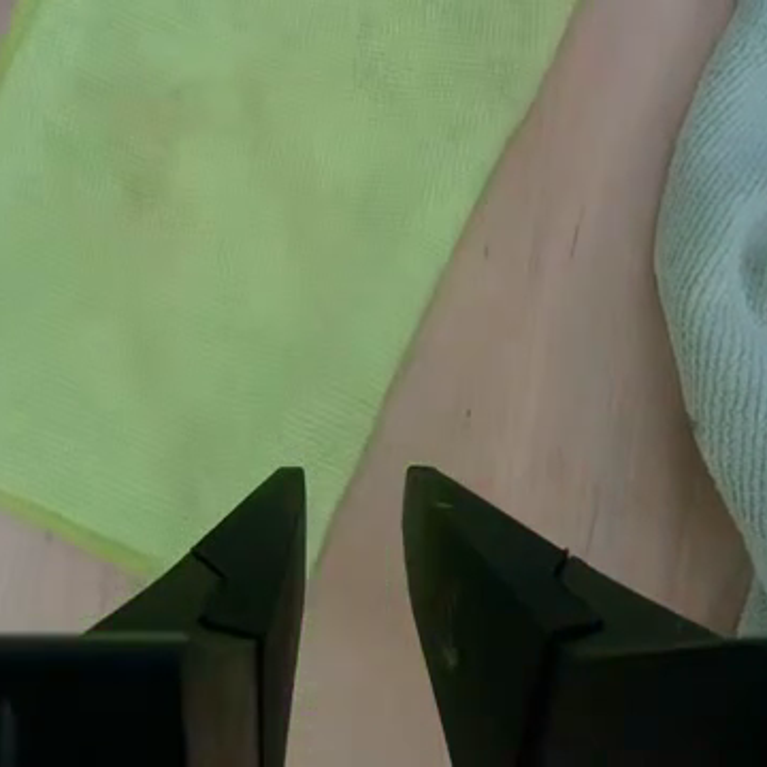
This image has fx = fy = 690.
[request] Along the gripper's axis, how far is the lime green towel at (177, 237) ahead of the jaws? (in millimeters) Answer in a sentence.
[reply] In the pointing direction, the distance still to close between the jaws and the lime green towel at (177, 237) is 106 mm.
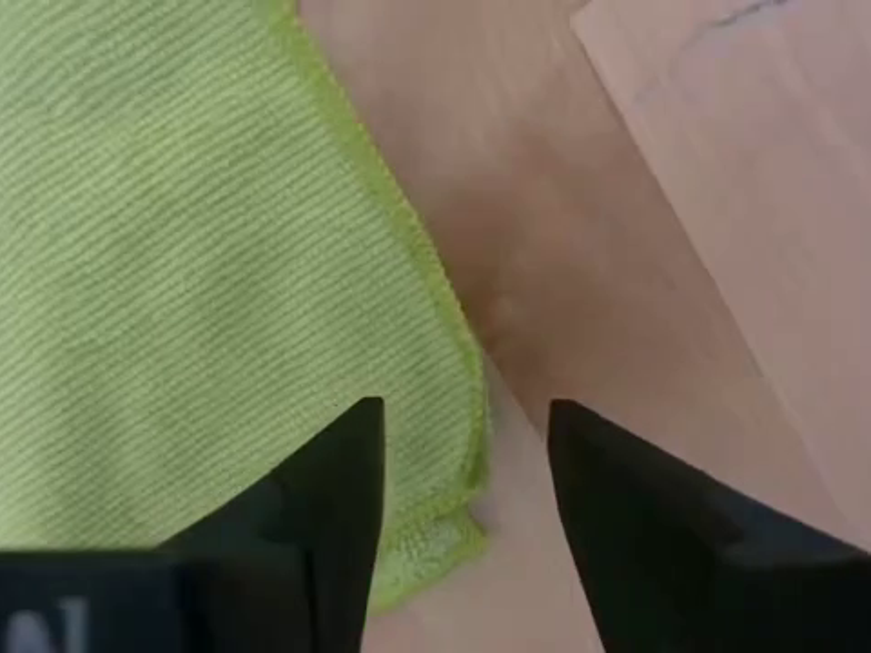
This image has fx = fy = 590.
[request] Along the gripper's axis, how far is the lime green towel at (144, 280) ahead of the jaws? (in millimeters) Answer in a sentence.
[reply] In the pointing direction, the distance still to close between the jaws and the lime green towel at (144, 280) is 11 mm.
